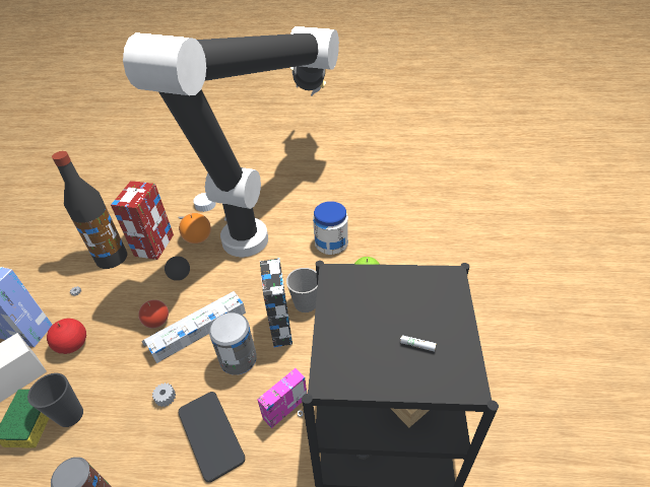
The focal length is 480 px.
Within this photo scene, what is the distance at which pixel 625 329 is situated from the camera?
3.234 ft

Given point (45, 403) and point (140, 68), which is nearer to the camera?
point (140, 68)

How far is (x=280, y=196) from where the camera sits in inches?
52.66

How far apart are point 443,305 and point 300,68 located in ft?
2.56

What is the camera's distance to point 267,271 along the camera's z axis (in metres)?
0.91

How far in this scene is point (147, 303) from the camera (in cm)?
101.4

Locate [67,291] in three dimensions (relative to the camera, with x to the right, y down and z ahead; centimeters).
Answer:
(-59.5, 11.2, 112.0)

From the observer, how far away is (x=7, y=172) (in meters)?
1.47

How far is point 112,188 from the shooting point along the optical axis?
4.579 feet

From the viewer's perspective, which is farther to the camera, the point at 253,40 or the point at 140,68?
the point at 253,40

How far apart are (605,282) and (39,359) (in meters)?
1.22

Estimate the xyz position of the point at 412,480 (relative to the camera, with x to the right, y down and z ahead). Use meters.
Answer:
(0.141, 0.381, 0.779)

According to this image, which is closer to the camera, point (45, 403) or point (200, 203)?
point (45, 403)

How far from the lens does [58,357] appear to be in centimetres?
99.3

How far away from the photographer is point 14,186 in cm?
142.2

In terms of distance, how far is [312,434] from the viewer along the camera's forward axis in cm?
63.7

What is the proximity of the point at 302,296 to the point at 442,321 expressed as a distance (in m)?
0.40

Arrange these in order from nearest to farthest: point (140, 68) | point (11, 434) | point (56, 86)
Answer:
point (140, 68)
point (11, 434)
point (56, 86)

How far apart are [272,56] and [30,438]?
82.7 cm

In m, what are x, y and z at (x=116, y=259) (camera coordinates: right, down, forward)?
(-0.500, 0.038, 1.160)

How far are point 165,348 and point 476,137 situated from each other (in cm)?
109.9

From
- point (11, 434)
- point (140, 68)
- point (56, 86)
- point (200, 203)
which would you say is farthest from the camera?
point (56, 86)

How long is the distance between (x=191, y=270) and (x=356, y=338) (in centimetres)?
63.0
